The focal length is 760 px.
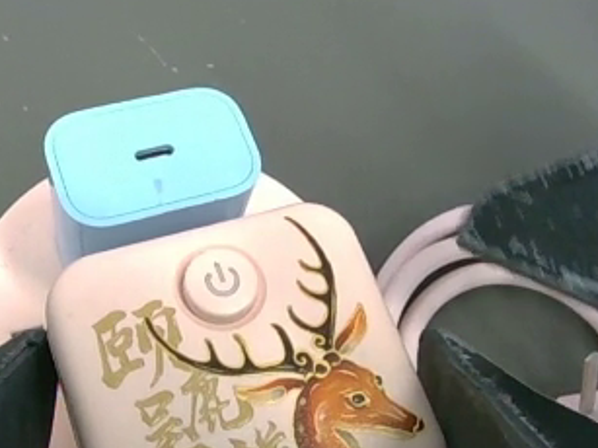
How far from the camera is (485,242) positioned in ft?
0.45

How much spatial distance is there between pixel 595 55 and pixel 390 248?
122mm

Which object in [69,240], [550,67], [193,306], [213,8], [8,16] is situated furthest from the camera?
[550,67]

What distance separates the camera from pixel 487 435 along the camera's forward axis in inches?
4.28

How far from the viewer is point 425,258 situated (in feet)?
0.75

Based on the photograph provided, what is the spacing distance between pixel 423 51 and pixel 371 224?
0.07 m

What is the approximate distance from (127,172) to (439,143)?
0.14m

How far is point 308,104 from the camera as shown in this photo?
0.25 m

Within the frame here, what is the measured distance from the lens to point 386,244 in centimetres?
23.4

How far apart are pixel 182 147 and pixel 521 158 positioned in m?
0.15

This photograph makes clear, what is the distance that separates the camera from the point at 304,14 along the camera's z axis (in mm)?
269

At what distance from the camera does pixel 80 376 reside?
11.1cm

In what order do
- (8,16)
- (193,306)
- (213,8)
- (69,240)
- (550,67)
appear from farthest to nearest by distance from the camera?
(550,67)
(213,8)
(8,16)
(69,240)
(193,306)

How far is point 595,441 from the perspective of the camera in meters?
0.09

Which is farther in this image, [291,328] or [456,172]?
[456,172]

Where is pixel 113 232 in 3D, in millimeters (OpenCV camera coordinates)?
(-35, 2, 142)

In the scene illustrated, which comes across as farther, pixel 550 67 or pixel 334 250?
pixel 550 67

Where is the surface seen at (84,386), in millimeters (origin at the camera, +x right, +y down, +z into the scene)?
(-32, 24, 110)

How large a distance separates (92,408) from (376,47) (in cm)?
19.2

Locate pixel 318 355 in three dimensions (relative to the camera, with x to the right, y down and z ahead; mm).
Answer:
(3, 21, 120)

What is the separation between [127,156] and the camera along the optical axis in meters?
0.15

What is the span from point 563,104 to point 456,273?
86mm
